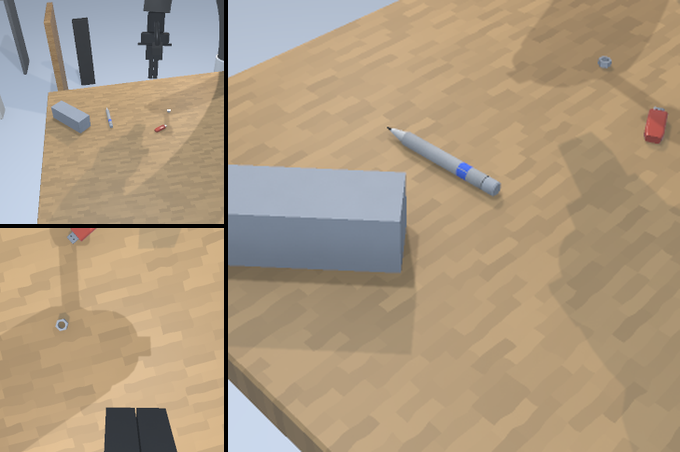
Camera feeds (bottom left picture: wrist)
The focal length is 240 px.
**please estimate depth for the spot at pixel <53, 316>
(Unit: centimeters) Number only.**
21.0

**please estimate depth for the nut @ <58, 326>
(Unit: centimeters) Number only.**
20.7

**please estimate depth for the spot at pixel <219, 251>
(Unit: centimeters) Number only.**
20.4

